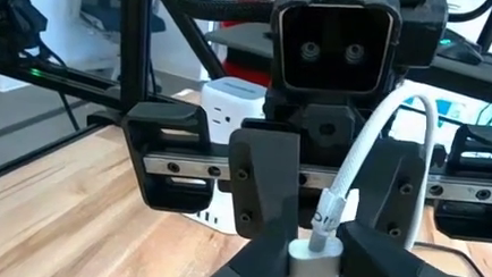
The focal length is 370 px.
need to line the fingers up with the white power strip seen at (231, 97), which way, left or right?
Left.

